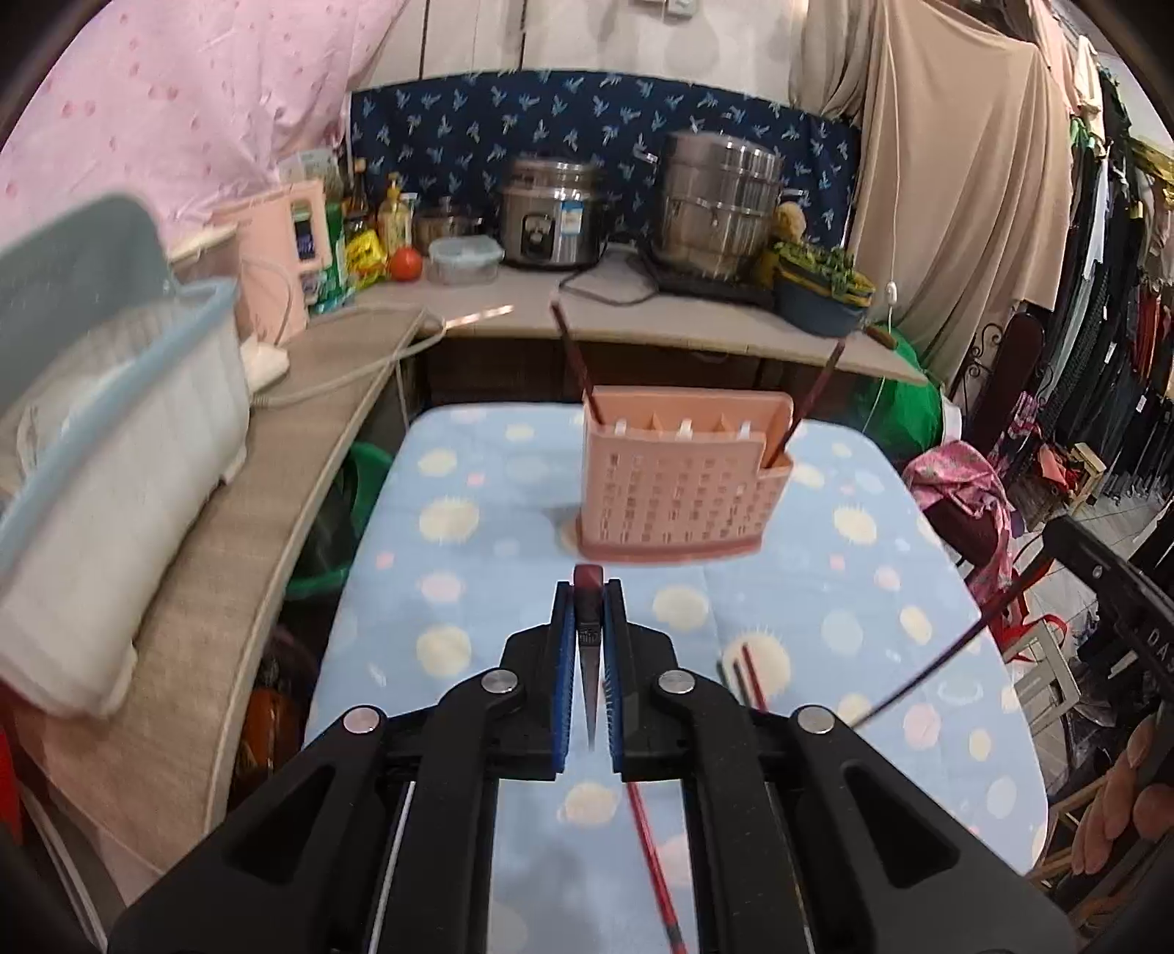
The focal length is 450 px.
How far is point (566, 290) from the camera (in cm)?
85.4
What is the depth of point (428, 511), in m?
0.44
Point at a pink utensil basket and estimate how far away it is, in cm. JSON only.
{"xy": [679, 485], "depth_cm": 35.3}
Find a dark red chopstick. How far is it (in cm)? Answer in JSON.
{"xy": [789, 435], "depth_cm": 38.3}
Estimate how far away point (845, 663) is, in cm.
33.2
